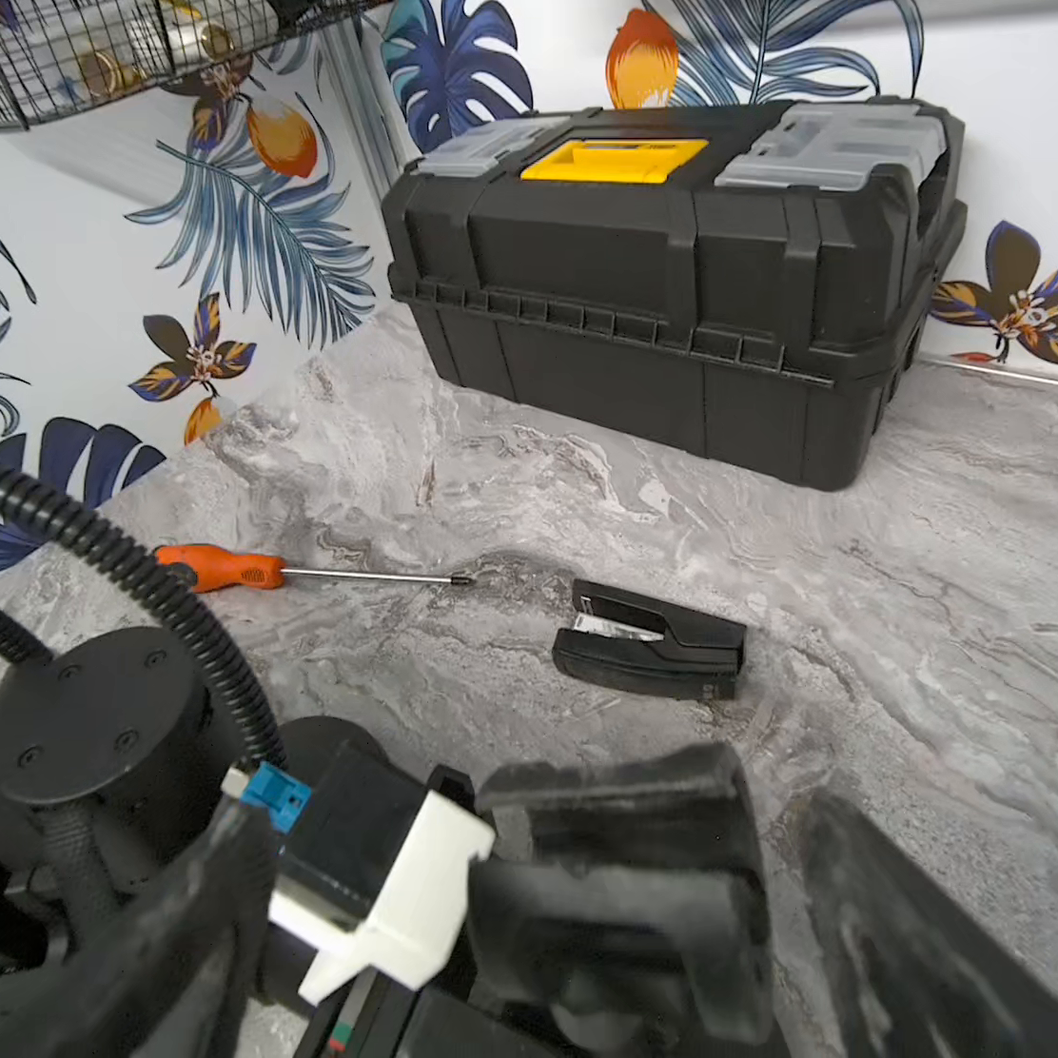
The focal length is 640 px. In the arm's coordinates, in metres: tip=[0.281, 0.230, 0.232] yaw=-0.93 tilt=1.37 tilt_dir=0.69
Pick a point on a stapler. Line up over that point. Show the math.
Stapler: at (648, 642)
Where the gripper would land: below the image
Gap right in the image ≈ 0.017 m
Gap up in the image ≈ 0.180 m
Image right, in the arm's axes = (cos(yaw), sin(yaw)) = (cos(-0.93), sin(-0.93)) = (0.598, -0.802)
Image up, in the arm's axes = (-sin(yaw), cos(yaw)) = (0.802, 0.598)
Move = gap right × image right + gap up × image up = 0.017 × (0.598, -0.802) + 0.180 × (0.802, 0.598) = (0.155, 0.094) m
Goal = tip + move = (0.281, 0.230) + (0.155, 0.094) = (0.436, 0.324) m
Distance to move = √(0.155² + 0.094²) = 0.181 m
Lined up before the move (within 0.02 m)? 0.181 ≥ 0.02, so no
